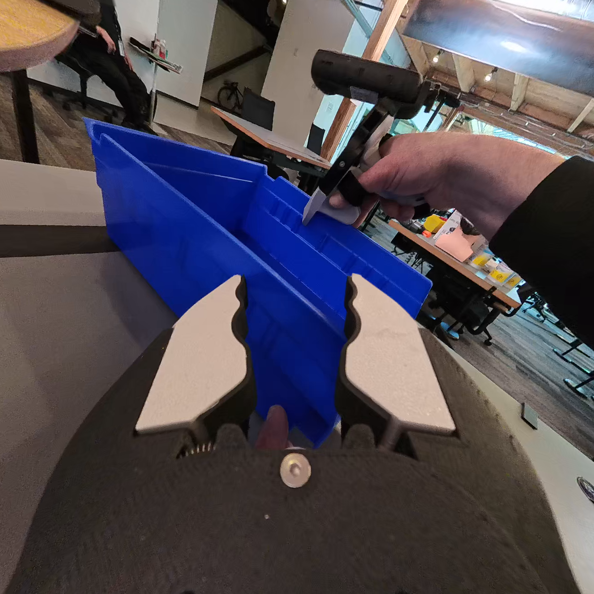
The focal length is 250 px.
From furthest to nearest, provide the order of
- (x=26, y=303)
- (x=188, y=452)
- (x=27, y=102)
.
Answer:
(x=27, y=102)
(x=26, y=303)
(x=188, y=452)

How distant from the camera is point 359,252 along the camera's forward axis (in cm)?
30.5

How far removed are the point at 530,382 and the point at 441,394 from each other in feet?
11.316

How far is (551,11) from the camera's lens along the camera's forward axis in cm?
223.9

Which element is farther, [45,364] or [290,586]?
[45,364]

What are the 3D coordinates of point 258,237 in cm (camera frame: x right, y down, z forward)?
(-6.0, -9.3, 38.5)

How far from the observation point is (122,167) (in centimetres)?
18.9

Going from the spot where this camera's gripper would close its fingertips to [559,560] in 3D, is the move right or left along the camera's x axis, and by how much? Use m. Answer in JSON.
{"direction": "right", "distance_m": 0.044}

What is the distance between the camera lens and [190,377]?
0.236 feet

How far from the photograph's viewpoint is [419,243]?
53.06 inches

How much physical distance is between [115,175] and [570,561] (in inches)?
18.89

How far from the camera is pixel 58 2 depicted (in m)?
0.068

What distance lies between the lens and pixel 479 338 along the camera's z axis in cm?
284.2

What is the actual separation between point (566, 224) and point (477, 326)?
191.1 cm

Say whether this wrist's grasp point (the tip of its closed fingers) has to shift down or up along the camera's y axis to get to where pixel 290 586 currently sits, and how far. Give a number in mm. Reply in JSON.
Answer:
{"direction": "down", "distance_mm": 53}

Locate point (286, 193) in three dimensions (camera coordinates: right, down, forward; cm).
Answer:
(-1.4, -14.4, 34.7)

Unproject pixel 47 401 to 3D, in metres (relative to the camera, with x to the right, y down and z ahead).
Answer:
(-0.139, 0.058, 0.139)

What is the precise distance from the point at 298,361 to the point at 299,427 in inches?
1.86

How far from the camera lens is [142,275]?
23.9 cm

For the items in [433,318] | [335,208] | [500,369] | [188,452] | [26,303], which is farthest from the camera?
[500,369]

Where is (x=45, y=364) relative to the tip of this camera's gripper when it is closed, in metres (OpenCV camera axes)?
(-0.153, 0.051, 0.009)

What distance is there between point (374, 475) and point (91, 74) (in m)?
4.285

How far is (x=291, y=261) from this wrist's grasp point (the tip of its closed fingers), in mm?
220

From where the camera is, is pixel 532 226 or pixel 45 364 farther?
pixel 532 226

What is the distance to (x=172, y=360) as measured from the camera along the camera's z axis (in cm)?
7.7

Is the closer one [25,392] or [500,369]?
[25,392]

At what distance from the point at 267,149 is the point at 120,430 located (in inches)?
93.70
